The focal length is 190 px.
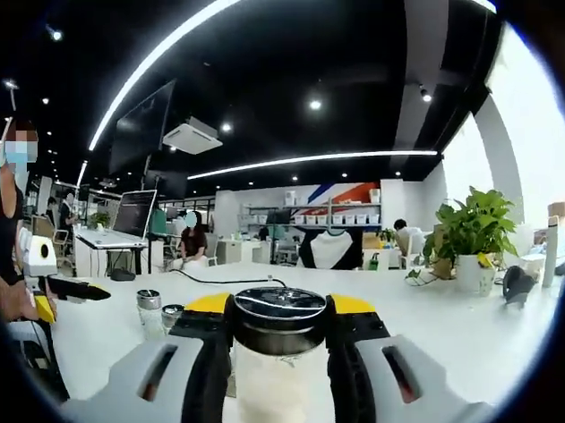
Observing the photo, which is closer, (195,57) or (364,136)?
(195,57)

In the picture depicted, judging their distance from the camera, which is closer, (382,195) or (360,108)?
(360,108)

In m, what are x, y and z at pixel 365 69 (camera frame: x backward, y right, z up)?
(-1.756, 1.084, 1.836)

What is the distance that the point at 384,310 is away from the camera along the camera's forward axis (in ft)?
1.296

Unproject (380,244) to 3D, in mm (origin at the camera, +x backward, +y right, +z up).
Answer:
(-2600, 1494, -508)

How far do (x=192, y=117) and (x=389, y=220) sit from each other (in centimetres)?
484.9

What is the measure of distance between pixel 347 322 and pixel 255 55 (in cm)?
262.0

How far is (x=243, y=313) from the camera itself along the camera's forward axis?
82 mm

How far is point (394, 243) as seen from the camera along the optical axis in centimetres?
254.2

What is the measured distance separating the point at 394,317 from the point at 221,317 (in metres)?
0.451

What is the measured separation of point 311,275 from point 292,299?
842mm

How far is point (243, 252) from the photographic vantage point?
11.350 ft

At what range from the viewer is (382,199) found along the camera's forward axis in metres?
4.506

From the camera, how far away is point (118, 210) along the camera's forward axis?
2.460ft

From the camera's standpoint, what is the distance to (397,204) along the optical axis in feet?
14.156

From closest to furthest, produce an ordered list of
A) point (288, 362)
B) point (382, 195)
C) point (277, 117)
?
point (288, 362) < point (277, 117) < point (382, 195)

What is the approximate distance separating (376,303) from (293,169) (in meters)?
5.018

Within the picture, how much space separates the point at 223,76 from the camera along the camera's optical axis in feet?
6.775

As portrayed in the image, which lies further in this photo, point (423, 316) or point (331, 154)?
point (331, 154)

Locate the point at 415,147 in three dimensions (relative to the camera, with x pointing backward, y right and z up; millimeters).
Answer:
(-3257, 2929, 1416)

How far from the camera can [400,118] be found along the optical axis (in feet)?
7.867

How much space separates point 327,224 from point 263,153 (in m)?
2.438

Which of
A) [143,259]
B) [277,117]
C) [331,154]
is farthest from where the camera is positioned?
[331,154]
